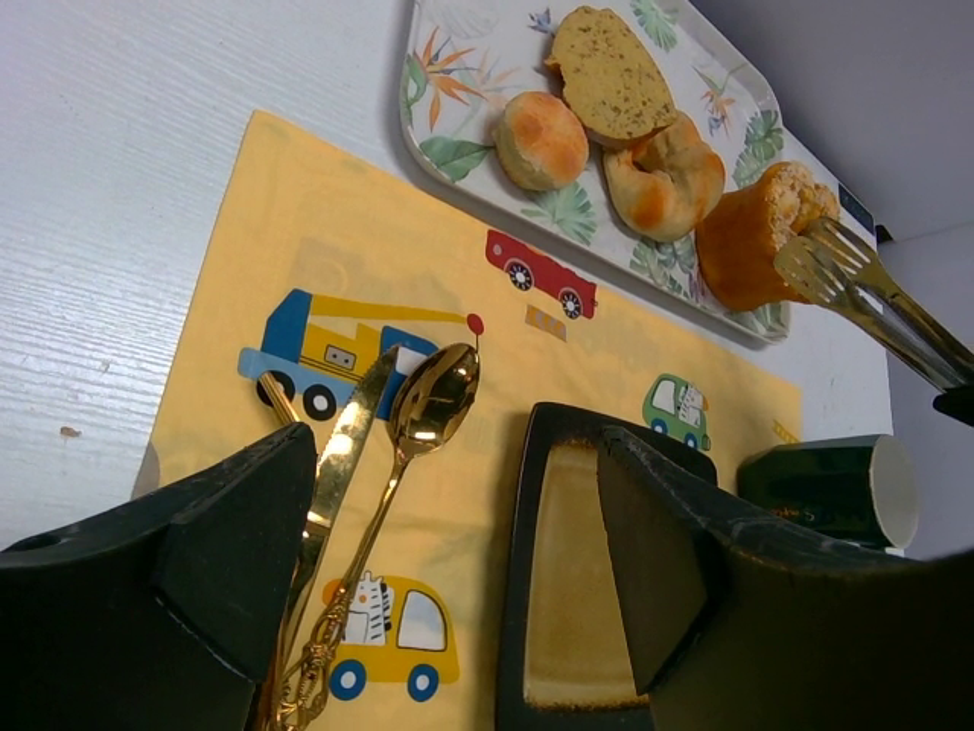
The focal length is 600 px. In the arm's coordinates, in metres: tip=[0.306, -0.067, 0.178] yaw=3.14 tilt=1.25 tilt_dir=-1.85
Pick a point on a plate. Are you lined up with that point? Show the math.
Plate: pixel (475, 54)
Spot straight below the gripper: (244, 480)
Error right in the image ~ 0.119 m
Error up in the image ~ 0.291 m
Image right, in the arm's axes = (cos(yaw), sin(yaw)) = (cos(3.14), sin(3.14)) = (-1.000, 0.002)
Image up, in the arm's axes = (-sin(yaw), cos(yaw)) = (-0.002, -1.000)
Move = error right * image right + error up * image up = 0.119 * (-1.000, 0.002) + 0.291 * (-0.002, -1.000) = (-0.120, -0.291) m
New position = tip + move = (0.306, -0.067) + (-0.120, -0.291) = (0.186, -0.358) m
Length of the move = sqrt((-0.120)**2 + (-0.291)**2) = 0.315 m
Lined up (within 0.02 m)? 0.315 >= 0.02, so no
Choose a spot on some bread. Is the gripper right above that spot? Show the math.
Bread: pixel (752, 221)
Spot straight below the gripper: (244, 480)
Error right in the image ~ 0.357 m
Error up in the image ~ 0.220 m
Image right, in the arm's axes = (cos(yaw), sin(yaw)) = (cos(3.14), sin(3.14)) = (-1.000, 0.002)
Image up, in the arm's axes = (-sin(yaw), cos(yaw)) = (-0.002, -1.000)
Move = error right * image right + error up * image up = 0.357 * (-1.000, 0.002) + 0.220 * (-0.002, -1.000) = (-0.357, -0.219) m
New position = tip + move = (0.306, -0.067) + (-0.357, -0.219) = (-0.051, -0.286) m
Length of the move = sqrt((-0.357)**2 + (-0.219)**2) = 0.419 m
Lined up (within 0.02 m)? 0.419 >= 0.02, so no
